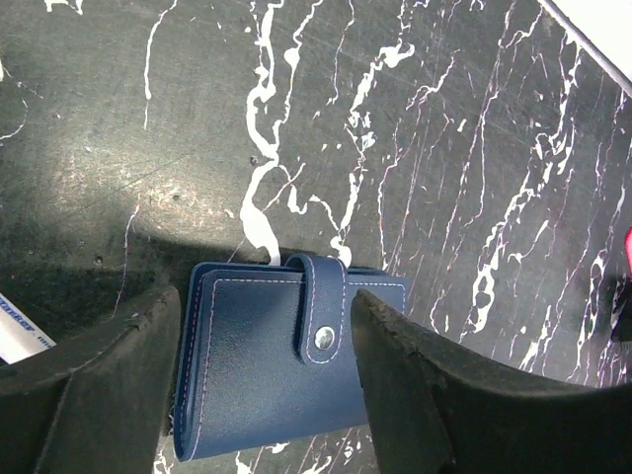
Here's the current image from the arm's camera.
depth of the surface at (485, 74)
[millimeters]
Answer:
I'd estimate 249 millimeters.
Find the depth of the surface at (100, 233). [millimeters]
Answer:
The depth is 138 millimeters.
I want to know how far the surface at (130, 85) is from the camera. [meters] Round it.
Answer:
0.14 meters or so.
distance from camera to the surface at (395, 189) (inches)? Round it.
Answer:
Around 9 inches.
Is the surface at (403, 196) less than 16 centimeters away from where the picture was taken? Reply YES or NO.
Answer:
NO
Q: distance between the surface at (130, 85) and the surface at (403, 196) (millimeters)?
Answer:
It's about 140 millimeters.
